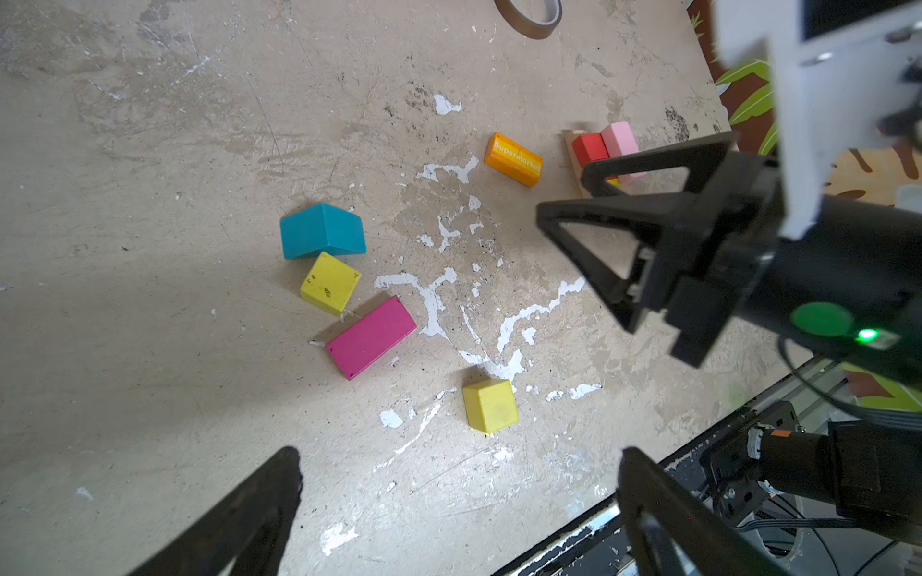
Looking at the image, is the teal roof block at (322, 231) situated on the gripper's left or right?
left

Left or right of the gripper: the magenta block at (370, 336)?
left

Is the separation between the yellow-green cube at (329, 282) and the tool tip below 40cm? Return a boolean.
true

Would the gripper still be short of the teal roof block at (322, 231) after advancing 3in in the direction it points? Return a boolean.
true

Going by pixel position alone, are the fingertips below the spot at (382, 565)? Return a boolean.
false

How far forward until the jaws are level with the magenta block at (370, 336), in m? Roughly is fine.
approx. 0.13m

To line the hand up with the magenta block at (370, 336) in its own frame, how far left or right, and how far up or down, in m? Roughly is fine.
left by 0.06m; down by 0.05m

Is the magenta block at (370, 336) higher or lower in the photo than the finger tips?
higher

